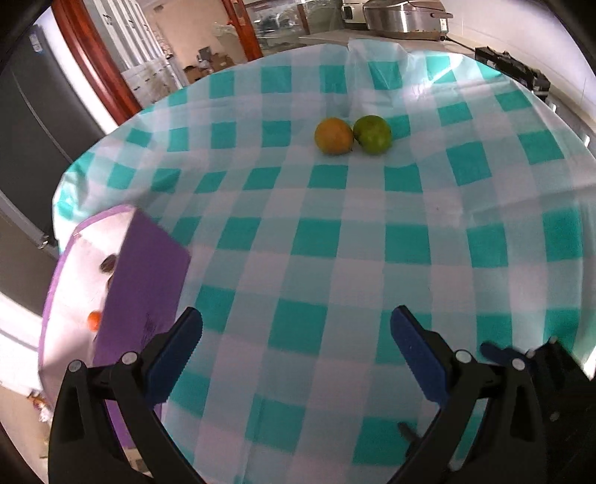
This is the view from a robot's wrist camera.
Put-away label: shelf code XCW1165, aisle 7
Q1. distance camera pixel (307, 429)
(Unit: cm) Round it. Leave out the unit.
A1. 17

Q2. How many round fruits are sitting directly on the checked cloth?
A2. There are two round fruits on the cloth.

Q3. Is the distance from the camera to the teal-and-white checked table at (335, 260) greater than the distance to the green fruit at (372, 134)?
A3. No.

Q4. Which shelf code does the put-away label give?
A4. Shelf code XCW1165

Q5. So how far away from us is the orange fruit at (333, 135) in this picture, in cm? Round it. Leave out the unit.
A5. 32

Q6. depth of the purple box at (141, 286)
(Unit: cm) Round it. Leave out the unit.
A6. 21

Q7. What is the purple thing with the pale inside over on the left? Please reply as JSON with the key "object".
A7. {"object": "box"}

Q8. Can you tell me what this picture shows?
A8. A black gripper reaches over a surface covered in a teal-and-white checked cloth, with an orange fruit and a green fruit side by side and an open purple box holding small items at the left.

